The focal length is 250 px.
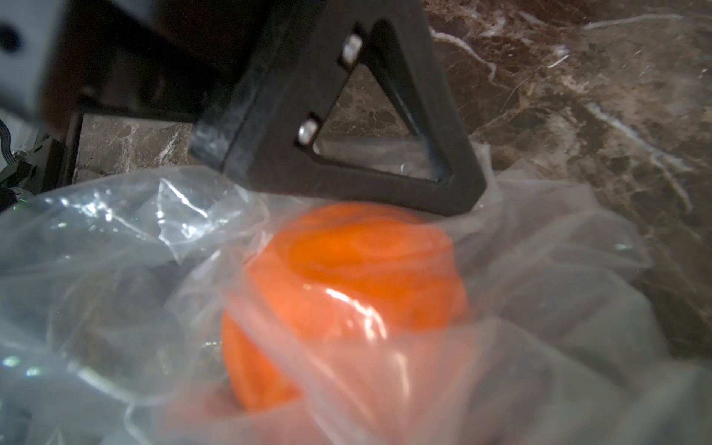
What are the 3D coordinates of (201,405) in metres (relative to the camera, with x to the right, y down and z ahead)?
(-0.066, 0.074, 0.107)

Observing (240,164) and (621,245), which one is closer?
(240,164)

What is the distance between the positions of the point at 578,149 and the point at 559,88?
0.126 feet

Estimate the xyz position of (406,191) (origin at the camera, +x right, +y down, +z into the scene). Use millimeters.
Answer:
(17, -9, 82)

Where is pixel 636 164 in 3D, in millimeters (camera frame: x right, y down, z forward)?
(125, -23, 110)

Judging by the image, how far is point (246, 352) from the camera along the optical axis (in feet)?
0.26

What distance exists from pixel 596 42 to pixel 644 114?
51 millimetres

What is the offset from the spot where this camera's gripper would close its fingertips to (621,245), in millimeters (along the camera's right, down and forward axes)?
(107, -41, 5)

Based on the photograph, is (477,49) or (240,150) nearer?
(240,150)

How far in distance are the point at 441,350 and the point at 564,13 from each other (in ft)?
0.66

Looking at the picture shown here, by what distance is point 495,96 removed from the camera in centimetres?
14.4

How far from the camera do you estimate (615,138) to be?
0.384 ft

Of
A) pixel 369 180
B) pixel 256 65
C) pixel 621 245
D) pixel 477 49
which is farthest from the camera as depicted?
pixel 477 49

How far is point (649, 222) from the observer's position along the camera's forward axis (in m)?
0.10

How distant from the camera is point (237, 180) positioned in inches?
2.49

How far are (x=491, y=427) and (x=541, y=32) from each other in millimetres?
198

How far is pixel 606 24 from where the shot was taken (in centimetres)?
14.2

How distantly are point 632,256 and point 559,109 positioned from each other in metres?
0.07

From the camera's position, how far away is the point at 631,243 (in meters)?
0.10

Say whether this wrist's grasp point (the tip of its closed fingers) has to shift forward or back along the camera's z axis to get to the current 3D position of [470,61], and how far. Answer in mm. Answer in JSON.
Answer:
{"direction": "forward", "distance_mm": 64}

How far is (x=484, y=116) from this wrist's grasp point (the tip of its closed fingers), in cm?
13.7

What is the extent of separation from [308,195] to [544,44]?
0.17 meters

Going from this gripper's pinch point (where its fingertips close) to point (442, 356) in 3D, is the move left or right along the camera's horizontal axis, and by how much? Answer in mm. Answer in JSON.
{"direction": "right", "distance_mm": 27}

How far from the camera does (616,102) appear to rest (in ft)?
0.41

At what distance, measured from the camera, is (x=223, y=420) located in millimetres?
65

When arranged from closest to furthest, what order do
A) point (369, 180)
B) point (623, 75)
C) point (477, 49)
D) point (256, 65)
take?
point (256, 65) → point (369, 180) → point (623, 75) → point (477, 49)
